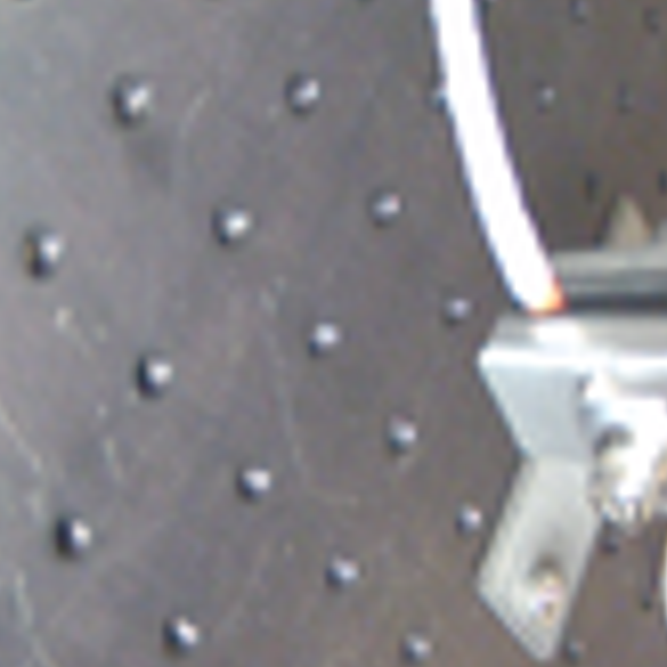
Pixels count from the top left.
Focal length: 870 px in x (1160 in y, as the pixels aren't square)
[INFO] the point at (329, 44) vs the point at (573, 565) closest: point at (329, 44)
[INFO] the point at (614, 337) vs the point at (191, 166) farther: point at (191, 166)
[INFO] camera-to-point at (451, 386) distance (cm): 18.2
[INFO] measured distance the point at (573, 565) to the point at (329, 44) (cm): 11.0
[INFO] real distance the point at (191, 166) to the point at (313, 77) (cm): 2.9
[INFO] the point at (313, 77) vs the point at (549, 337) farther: point at (313, 77)
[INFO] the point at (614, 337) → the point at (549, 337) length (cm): 1.2
